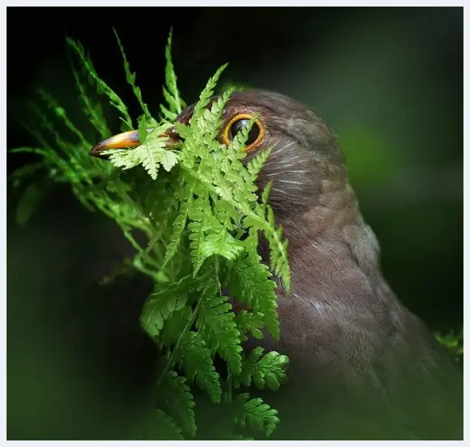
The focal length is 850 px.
how far the green foliage at column 180, row 241 from the bird at column 333, row 290
Use centimeters. Reply in plain English.
Estimated: 3.8 cm.
